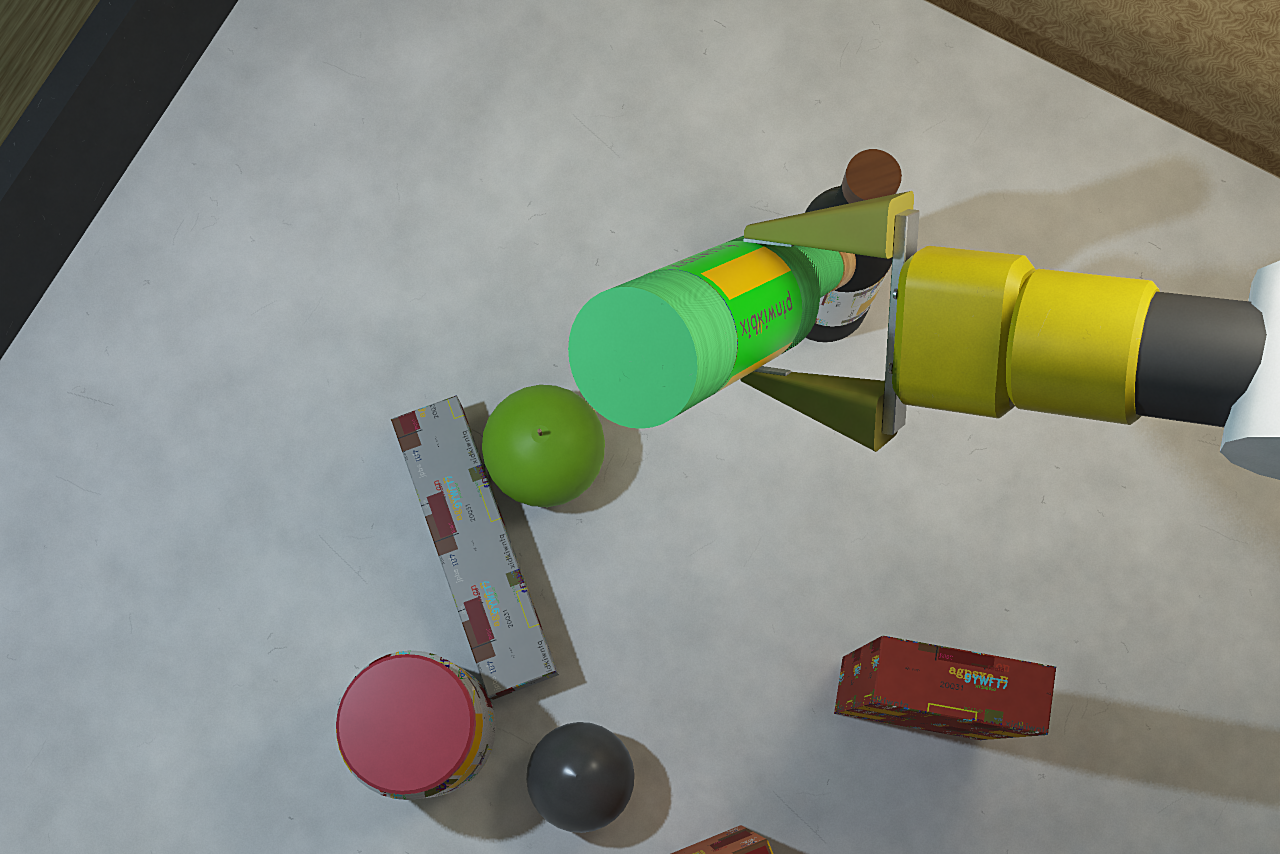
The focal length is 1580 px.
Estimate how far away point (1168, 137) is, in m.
1.098
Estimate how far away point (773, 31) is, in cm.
111.5
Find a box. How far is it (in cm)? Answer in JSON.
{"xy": [945, 690], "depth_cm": 84.8}
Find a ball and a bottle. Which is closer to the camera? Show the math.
Ball: pixel (580, 777), depth ~ 94.1 cm
Bottle: pixel (697, 326), depth ~ 64.2 cm
Depths: 64.2 < 94.1
Closer: bottle
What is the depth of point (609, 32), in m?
1.114
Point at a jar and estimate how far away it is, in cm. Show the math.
Pixel: (415, 726)
Edge pixels: (381, 794), (448, 661)
Size in the image = sqrt((448 - 381)**2 + (794 - 661)**2) = 149 px
Physical size ~ 8.3 cm
Depth = focal length * physical size / size in the image = 1580 * 8.3 / 149 = 88.0 cm
